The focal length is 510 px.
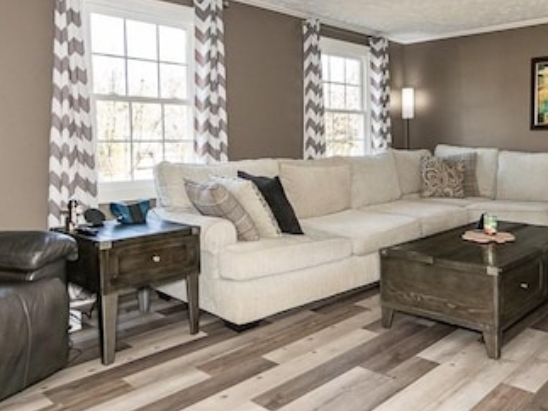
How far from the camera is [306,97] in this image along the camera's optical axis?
15.6ft

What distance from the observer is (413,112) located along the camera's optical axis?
5756mm

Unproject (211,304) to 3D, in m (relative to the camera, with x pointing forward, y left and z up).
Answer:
(3.14, 0.35, -0.57)

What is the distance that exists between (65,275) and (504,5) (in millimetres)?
3988

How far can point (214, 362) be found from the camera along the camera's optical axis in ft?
8.76

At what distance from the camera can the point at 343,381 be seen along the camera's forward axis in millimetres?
2382

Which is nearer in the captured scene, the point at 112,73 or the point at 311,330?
the point at 311,330

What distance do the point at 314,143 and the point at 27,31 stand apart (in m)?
2.54

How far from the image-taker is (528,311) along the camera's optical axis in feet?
8.73

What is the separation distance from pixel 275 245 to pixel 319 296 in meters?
0.48

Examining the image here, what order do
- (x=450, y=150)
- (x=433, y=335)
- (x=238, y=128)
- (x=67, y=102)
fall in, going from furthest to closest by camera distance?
(x=450, y=150), (x=238, y=128), (x=67, y=102), (x=433, y=335)

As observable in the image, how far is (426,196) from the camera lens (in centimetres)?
483

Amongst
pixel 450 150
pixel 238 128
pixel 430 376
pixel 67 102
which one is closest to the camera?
pixel 430 376

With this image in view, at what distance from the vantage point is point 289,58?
461 cm

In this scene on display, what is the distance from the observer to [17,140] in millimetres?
3290

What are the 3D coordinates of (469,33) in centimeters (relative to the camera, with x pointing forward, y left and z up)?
(520, -216, 191)

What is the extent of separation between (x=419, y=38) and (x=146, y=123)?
343cm

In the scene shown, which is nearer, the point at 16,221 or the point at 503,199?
the point at 16,221

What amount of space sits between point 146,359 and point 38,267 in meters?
0.72

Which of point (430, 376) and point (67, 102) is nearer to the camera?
point (430, 376)

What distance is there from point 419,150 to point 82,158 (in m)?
3.44

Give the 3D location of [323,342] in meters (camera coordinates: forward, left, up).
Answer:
(2.83, -0.28, -0.73)

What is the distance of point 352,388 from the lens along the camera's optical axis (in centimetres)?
231
